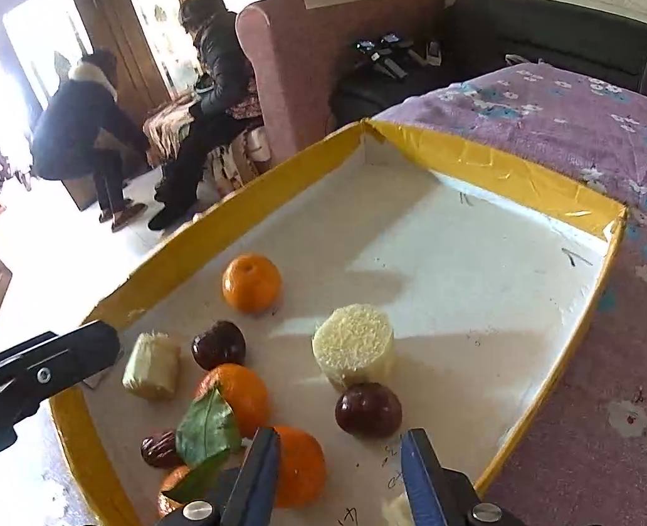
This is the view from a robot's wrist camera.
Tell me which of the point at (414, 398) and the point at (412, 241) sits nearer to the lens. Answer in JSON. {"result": "point at (414, 398)"}
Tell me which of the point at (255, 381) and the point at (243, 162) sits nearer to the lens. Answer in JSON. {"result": "point at (255, 381)"}
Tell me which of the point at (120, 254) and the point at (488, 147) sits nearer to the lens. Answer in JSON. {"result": "point at (488, 147)"}
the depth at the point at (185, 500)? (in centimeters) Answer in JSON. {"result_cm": 11.7}
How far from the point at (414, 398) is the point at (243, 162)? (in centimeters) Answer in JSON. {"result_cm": 159.5}
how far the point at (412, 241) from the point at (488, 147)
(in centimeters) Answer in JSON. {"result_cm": 9.5}
